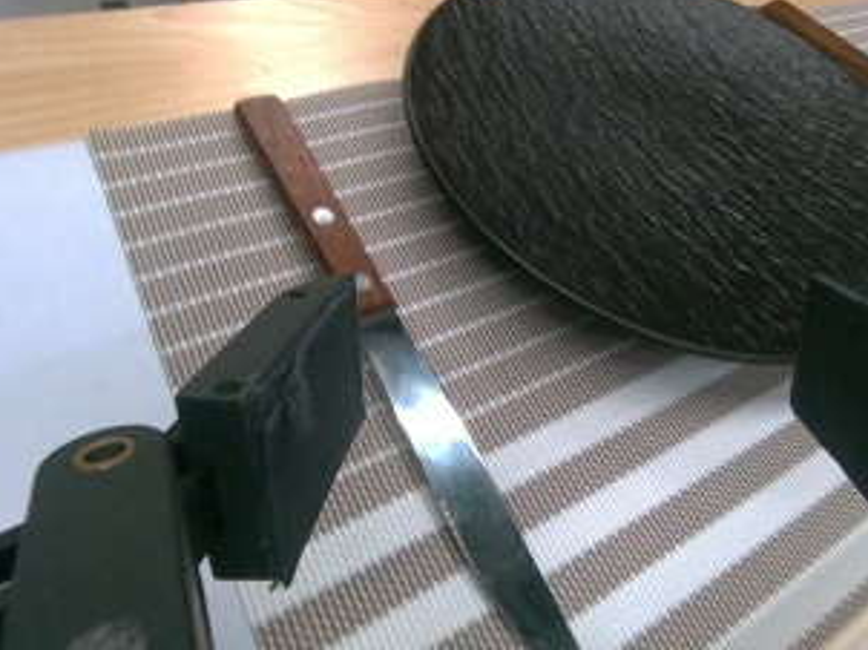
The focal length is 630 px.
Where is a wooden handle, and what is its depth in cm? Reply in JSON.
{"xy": [274, 139], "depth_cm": 20.3}
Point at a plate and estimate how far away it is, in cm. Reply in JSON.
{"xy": [656, 148], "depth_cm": 24.6}
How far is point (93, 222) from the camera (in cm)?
18.2
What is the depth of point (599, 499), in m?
0.169
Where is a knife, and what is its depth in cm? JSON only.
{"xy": [481, 524], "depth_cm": 15.7}
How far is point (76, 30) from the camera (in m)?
0.257
